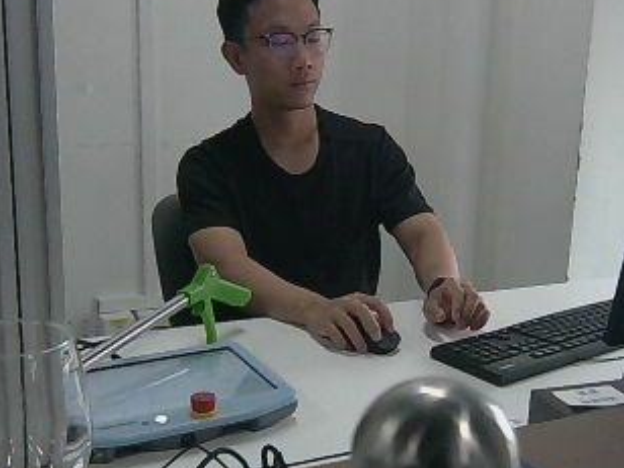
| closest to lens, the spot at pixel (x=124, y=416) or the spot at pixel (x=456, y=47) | the spot at pixel (x=124, y=416) |
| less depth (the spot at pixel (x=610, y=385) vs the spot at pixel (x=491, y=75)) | the spot at pixel (x=610, y=385) |
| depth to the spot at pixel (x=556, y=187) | 7.9 feet |
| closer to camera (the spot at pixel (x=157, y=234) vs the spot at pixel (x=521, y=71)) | the spot at pixel (x=157, y=234) |
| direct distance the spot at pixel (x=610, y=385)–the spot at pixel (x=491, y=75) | 5.3 feet |
